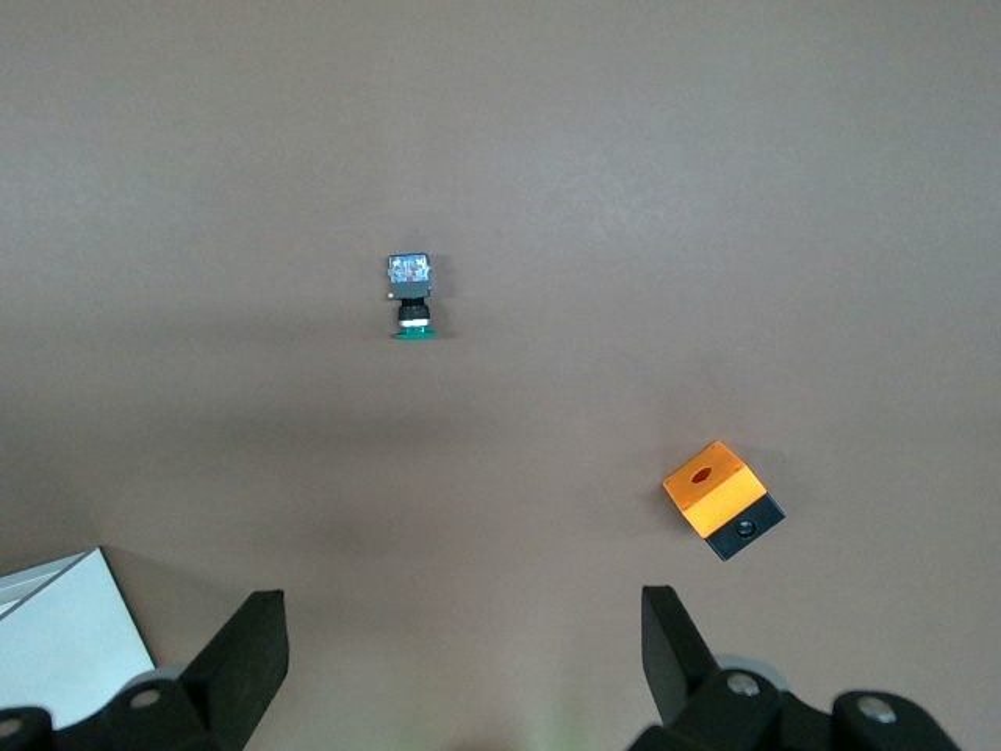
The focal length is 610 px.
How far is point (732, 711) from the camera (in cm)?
9.7
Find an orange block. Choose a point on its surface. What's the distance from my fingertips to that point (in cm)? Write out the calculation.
Where the fingertips would meet: pixel (464, 598), depth ≈ 16.4 cm
Orange block: pixel (713, 485), depth ≈ 54.9 cm
Forward = object depth - fingertip depth = 54.9 - 16.4 = 38.5 cm
Right of the fingertips ≈ 20.1 cm
Down from the fingertips ≈ 3.8 cm
Straight-line distance = √(forward² + right² + down²) = √(38.5² + 20.1² + 3.8²) = 43.6 cm
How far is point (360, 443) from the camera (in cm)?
60.4
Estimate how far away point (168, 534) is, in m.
0.62
